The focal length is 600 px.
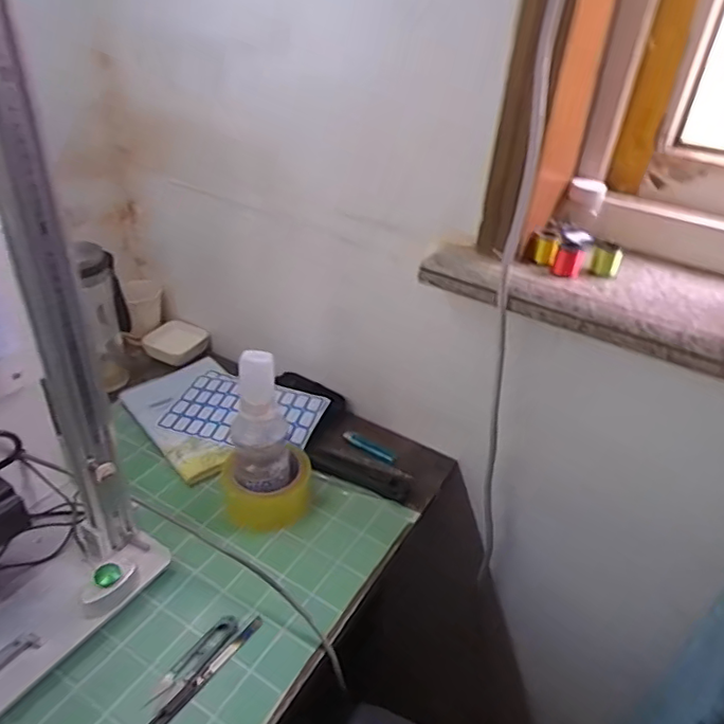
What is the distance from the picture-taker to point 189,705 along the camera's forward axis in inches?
20.30

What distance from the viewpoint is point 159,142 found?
0.905m

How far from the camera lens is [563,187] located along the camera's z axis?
2.090ft

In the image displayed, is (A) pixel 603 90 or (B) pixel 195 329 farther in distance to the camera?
(B) pixel 195 329

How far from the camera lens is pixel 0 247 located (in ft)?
1.623

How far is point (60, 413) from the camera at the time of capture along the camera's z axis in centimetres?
60.4

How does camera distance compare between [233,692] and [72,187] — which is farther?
[72,187]

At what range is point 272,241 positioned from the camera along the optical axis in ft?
2.791

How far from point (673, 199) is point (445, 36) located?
13.59 inches

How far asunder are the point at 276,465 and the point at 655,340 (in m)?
0.395

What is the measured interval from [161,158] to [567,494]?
76.6cm

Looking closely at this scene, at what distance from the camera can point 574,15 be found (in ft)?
1.611

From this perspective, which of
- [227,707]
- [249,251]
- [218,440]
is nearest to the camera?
[227,707]

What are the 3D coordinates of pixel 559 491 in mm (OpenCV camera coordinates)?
(247, 162, 749)

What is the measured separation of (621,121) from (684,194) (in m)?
0.113

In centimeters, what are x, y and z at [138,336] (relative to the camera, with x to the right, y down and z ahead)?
(-36.0, -4.2, 96.3)

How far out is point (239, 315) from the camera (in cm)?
97.0

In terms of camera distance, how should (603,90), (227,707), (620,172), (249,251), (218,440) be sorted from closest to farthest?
(227,707) → (603,90) → (620,172) → (218,440) → (249,251)

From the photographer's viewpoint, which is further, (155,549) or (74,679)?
(155,549)

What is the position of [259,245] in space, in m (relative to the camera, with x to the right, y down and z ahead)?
(-0.147, -0.169, 0.865)

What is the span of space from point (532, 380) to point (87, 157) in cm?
61.8

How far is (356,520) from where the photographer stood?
0.696 m
